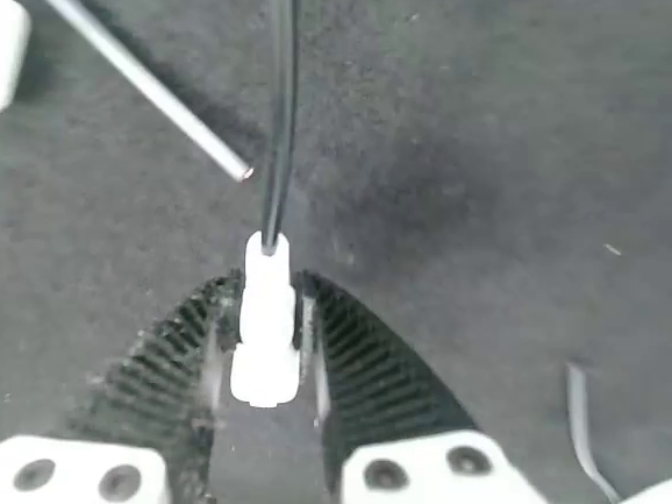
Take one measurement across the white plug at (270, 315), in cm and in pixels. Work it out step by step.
True span ≈ 4.1 cm
Edges: (262, 406), (278, 237)
Apparent span = sqrt((278 - 262)^2 + (406 - 237)^2) = 170 px
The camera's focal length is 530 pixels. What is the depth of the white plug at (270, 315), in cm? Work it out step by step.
Distance = focal length * true span / apparent span = 530 * 4.1 / 170 = 12.8 cm
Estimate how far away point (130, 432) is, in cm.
8.3
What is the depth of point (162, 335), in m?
0.11
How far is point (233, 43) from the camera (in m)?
0.12
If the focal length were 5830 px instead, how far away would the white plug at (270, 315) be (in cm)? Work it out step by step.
Distance = focal length * true span / apparent span = 5830 * 4.1 / 170 = 140.6 cm
